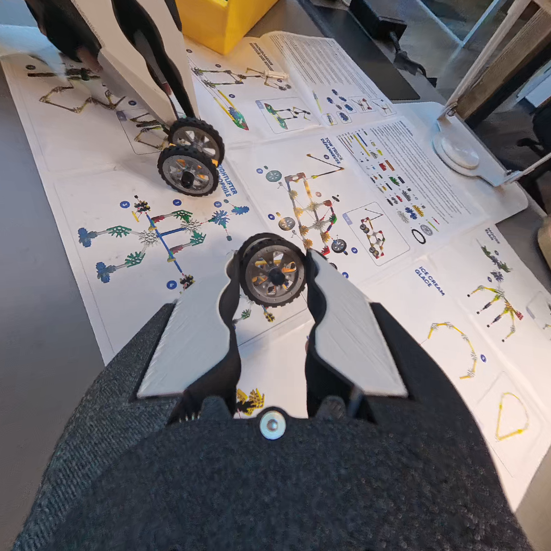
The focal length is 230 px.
Query: i need the depth for the yellow bin at pixel <226, 21>
1) 115.0 cm 2) 24.9 cm 3) 53.5 cm
Result: 2)
Query: Quick one: depth of pixel <324, 287>?
1) 2.2 cm 2) 3.6 cm 3) 6.1 cm 4) 10.1 cm
Result: 4)
Query: Camera distance of pixel <413, 312>?
1) 13.5 cm 2) 21.5 cm
Result: 2)
Query: Between the yellow bin at pixel <226, 21> and the stand at pixel <459, 155>, what's the distance?
1) 34.0 cm 2) 53.3 cm 3) 83.6 cm
Result: 1)
Query: From where the camera stands, is pixel <238, 365> or the stand at pixel <459, 155> closer?
1) the stand at pixel <459, 155> 2) pixel <238, 365>
Result: 2)
Query: Find the depth of pixel <9, 79>.
1) 19.9 cm 2) 42.0 cm 3) 9.4 cm
Result: 1)
Query: Estimate the real-world distance between pixel <367, 194> and pixel <541, 34>.
1) 242.8 cm 2) 508.7 cm
Result: 1)
Query: Looking at this photo, what's the depth of pixel <54, 166>?
1) 4.2 cm 2) 8.7 cm 3) 18.0 cm 4) 37.2 cm
Result: 3)
